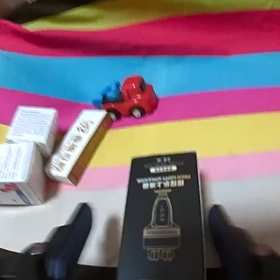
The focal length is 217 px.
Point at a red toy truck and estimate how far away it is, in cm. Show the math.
Position in the image: (131, 97)
Endpoints: (105, 109), (153, 89)
Apparent size = sqrt((153 - 105)**2 + (109 - 89)**2) = 52 px
Actual size ~ 4.8 cm
Depth = focal length * actual size / apparent size = 217 * 4.8 / 52 = 20.0 cm
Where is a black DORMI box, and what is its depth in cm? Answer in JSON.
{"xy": [162, 222], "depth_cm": 10.3}
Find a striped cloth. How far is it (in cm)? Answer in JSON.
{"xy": [252, 71], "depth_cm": 20.0}
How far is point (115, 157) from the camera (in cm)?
17.3
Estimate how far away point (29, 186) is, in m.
0.141
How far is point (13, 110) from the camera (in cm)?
18.9
